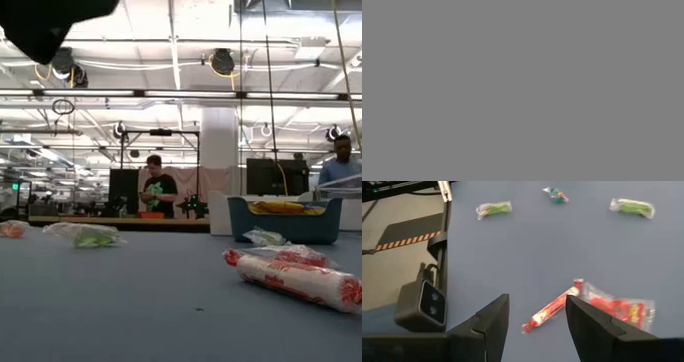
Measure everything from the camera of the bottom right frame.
**How should the jaws travel relative to themselves to get to the stick at [551, 307]?
[A] right 1.9 cm, down 4.4 cm, forward 5.9 cm
[B] right 1.9 cm, up 4.4 cm, forward 5.9 cm**
A

**Checking alignment with the red packet at [618, 309]: does the arm go left or right?
[A] left
[B] right**
B

**After going 3.5 cm forward, am I still short of the red packet at [618, 309]?
[A] Yes
[B] No**
A

**How far is the red packet at [618, 309] from the tool's pointing line, up or down, in the wrist camera image?
[A] down 4.2 cm
[B] up 4.2 cm**
A

